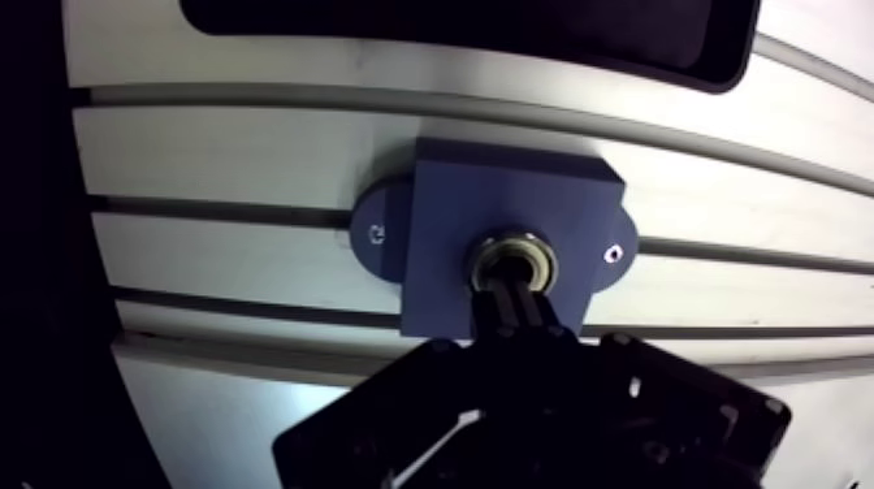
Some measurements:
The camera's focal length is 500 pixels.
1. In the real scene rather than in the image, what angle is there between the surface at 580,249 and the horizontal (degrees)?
~1 deg.
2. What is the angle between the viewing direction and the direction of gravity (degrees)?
~30 deg.
